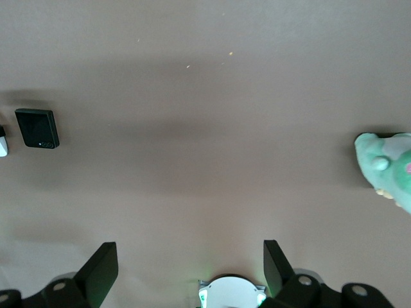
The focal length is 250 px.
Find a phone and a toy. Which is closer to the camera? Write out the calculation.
Phone: at (37, 128), depth: about 51.8 cm
Toy: at (389, 166), depth: about 39.8 cm
Depths: 39.8 < 51.8
Answer: toy
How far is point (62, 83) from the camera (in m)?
0.49
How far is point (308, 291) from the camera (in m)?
0.10
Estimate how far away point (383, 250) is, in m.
0.59
